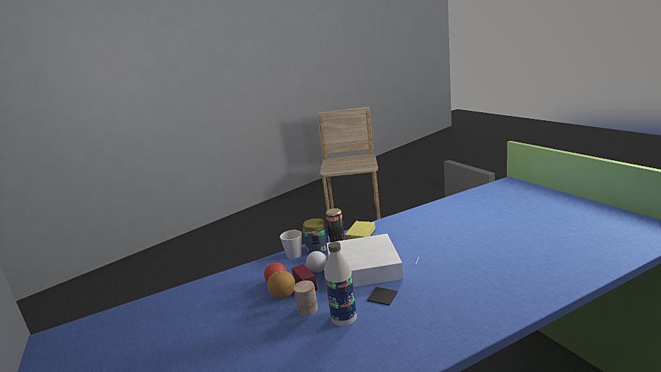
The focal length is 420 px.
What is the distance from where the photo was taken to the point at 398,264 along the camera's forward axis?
3.976ft

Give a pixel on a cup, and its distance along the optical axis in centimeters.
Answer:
[292, 244], 140.4 centimeters

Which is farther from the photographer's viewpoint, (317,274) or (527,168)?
(527,168)

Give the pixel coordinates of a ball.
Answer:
(316, 261)

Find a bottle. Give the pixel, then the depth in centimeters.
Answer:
(339, 287), 102.9 centimeters

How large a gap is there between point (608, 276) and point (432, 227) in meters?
0.551

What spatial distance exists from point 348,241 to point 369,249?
93 millimetres

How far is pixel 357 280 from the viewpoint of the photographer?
1216mm

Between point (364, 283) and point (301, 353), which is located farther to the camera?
point (364, 283)

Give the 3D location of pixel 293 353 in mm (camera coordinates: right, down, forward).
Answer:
(-86, 394, 995)

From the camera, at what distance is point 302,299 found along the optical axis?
3.630 feet

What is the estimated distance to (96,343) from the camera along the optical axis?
3.685ft

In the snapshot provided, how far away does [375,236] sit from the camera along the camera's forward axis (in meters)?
1.385

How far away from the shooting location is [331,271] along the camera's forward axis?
1021 millimetres

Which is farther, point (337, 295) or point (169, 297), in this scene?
point (169, 297)

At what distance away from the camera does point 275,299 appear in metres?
1.214

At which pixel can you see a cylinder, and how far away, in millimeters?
(305,297), 1105 millimeters

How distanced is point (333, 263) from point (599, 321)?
1291 mm

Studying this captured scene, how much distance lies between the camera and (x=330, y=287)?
1.039 m

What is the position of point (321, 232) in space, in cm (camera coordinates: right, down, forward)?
(-3.1, 15.7, 141.3)

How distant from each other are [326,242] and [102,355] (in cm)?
71.6
